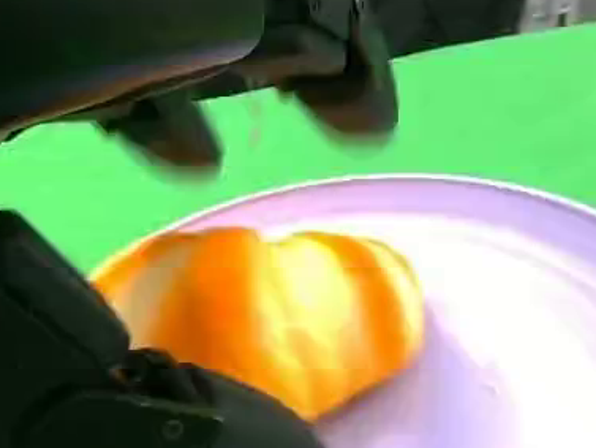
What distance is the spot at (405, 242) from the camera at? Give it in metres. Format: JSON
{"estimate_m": 0.243}

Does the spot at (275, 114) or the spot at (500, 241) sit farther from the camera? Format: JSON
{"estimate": "spot at (275, 114)"}

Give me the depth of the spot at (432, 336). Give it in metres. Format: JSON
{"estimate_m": 0.204}

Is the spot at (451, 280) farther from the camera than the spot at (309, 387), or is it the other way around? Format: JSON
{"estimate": "spot at (451, 280)"}

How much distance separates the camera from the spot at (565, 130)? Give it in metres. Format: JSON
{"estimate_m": 0.329}

